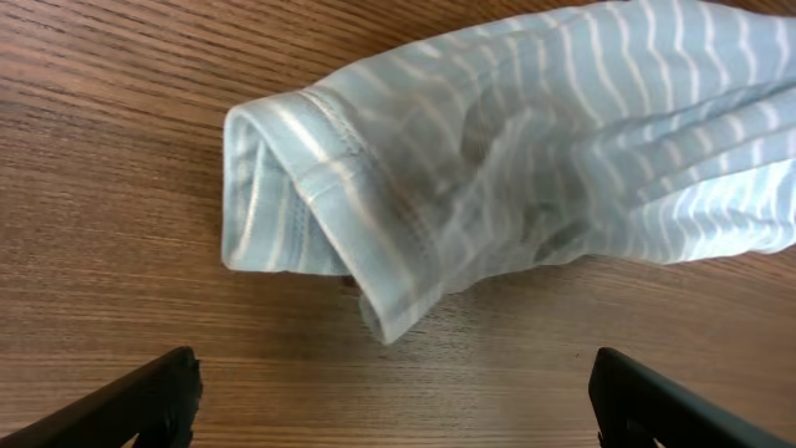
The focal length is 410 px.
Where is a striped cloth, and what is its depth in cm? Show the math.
Pixel: (562, 135)
Edges: (482, 25), (538, 264)
Apparent size = √((538 − 482)² + (264 − 25)²) = 245 px
Actual size ≈ 9.6 cm
Depth = focal length × actual size / apparent size = 410 × 9.6 / 245 = 16.1 cm
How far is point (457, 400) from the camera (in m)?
0.210
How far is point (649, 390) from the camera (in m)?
0.074
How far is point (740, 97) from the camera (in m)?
0.165
